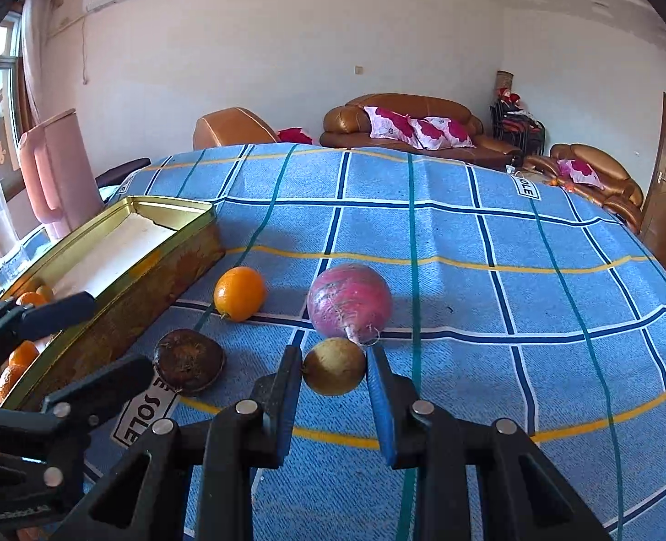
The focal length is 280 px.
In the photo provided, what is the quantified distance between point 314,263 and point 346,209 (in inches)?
3.21

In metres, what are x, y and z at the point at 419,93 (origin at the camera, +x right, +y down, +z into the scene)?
(0.979, -2.024, 2.627)

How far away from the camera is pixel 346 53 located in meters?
2.096

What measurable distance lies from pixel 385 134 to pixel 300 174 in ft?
6.762

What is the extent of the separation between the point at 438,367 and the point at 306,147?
0.304 m

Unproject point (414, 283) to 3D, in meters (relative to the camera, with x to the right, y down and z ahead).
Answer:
(0.065, 0.010, 0.218)

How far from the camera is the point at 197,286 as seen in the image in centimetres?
22.6

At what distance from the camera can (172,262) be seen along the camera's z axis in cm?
20.3

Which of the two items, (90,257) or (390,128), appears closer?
(90,257)

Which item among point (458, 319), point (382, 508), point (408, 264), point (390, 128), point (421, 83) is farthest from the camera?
point (421, 83)

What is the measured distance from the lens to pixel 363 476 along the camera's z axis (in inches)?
4.28

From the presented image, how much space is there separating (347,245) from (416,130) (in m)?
2.350

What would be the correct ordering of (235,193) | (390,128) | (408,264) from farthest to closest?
(390,128) > (235,193) > (408,264)

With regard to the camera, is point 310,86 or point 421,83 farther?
point 421,83

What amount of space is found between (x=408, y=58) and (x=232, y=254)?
323.6cm

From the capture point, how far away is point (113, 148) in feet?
5.416

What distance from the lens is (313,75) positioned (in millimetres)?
2123

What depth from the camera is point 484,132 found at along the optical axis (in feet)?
10.261

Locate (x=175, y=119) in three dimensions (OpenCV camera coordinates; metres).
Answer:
(-1.296, -1.267, 1.823)

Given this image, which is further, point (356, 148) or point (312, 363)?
point (356, 148)

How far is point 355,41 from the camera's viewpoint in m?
2.050

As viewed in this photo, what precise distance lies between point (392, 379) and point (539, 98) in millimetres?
4401

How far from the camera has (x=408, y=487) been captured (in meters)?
0.101
